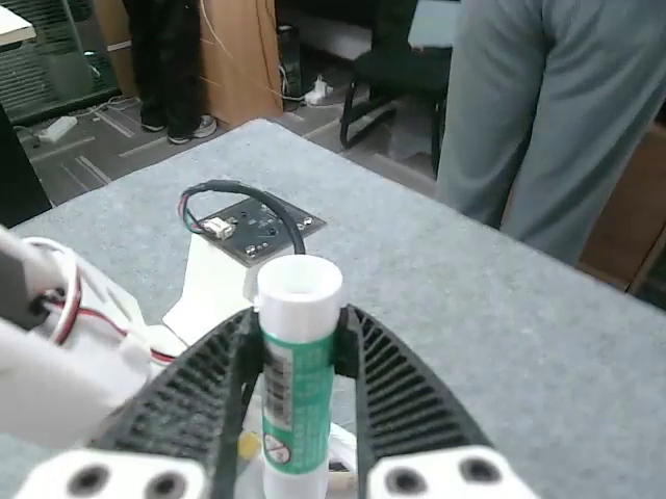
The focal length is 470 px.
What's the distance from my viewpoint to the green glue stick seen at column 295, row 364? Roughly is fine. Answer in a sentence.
Along the camera's viewing axis, the green glue stick seen at column 295, row 364 is 13 cm out.
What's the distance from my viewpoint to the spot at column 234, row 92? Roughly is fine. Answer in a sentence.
Along the camera's viewing axis, the spot at column 234, row 92 is 188 cm out.
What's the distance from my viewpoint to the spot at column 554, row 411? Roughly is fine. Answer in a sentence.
Along the camera's viewing axis, the spot at column 554, row 411 is 39 cm out.
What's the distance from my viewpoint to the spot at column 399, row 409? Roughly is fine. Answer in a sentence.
Along the camera's viewing axis, the spot at column 399, row 409 is 9 cm out.
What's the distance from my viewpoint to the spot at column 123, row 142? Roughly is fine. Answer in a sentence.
Along the camera's viewing axis, the spot at column 123, row 142 is 202 cm out.
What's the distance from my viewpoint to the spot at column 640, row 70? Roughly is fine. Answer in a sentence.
Along the camera's viewing axis, the spot at column 640, row 70 is 62 cm out.
